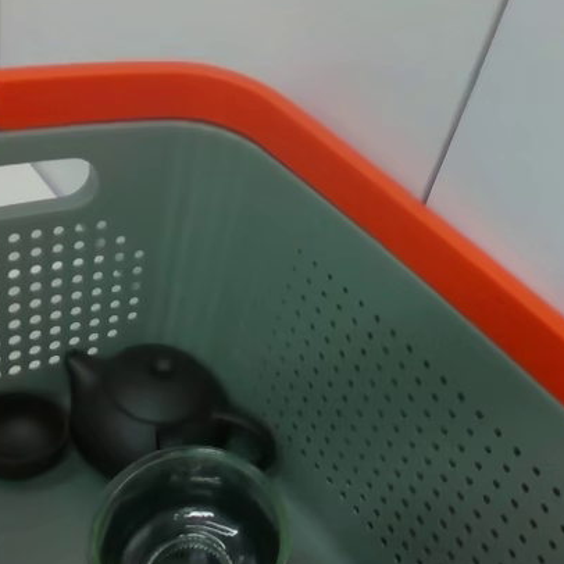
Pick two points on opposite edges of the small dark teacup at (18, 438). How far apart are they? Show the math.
Actual span ≈ 4.8 cm
Endpoints: (18, 392), (18, 479)
Span in pixels = 479 - 392 = 87 px
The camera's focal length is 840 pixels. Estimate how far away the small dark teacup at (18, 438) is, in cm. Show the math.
Distance from the camera = focal length · actual span / span in pixels = 840 · 4.8 / 87 = 46.3 cm
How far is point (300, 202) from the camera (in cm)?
38.7
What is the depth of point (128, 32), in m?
0.504
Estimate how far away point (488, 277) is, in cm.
31.9
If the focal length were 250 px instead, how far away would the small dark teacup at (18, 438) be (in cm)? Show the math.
Distance from the camera = focal length · actual span / span in pixels = 250 · 4.8 / 87 = 13.8 cm
